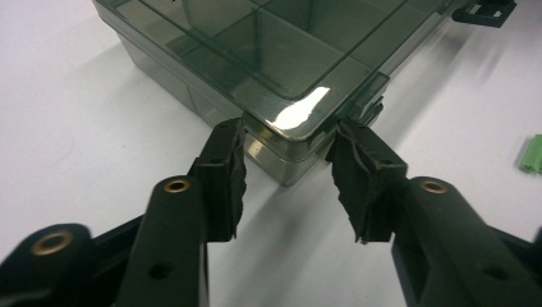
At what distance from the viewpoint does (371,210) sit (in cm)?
7.7

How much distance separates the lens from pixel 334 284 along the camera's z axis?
0.109m

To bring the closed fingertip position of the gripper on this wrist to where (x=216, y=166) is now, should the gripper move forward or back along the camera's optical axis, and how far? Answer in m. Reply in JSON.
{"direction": "back", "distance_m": 0.035}

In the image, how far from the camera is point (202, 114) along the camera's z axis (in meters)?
0.143

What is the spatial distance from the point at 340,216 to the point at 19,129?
170 millimetres

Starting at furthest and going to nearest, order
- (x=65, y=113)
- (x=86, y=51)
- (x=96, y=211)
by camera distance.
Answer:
(x=86, y=51) > (x=65, y=113) > (x=96, y=211)

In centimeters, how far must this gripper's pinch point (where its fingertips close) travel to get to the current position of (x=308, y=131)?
1.6

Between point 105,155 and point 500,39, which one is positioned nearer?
point 105,155

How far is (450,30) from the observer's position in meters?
0.193

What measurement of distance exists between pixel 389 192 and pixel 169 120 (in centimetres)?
11.8

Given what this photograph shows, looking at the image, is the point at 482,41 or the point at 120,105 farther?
the point at 482,41

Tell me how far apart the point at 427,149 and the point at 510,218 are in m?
0.046

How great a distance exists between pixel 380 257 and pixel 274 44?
0.100m

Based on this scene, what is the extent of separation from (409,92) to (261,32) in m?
0.096

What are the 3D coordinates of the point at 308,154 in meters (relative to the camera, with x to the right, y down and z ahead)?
(0.013, 0.000, 0.092)

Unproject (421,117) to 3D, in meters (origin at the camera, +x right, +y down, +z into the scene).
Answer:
(0.083, -0.020, 0.153)

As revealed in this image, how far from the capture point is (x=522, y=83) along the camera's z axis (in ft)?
0.549

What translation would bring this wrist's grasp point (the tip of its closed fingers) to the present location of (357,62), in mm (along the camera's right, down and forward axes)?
(30, -32, 3)

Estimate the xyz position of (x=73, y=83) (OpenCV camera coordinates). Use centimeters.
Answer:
(-11.7, -4.1, 16.3)

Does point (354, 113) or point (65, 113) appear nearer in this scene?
point (354, 113)

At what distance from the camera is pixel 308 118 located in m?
0.096

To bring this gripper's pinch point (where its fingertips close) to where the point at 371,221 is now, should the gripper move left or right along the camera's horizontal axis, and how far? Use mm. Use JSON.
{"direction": "right", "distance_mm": 24}

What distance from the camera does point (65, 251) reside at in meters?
0.052

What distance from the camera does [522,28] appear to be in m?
0.195

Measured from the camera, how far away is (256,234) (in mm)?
119

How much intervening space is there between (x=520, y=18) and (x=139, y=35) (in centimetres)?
25.6

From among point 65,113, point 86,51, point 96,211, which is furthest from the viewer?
point 86,51
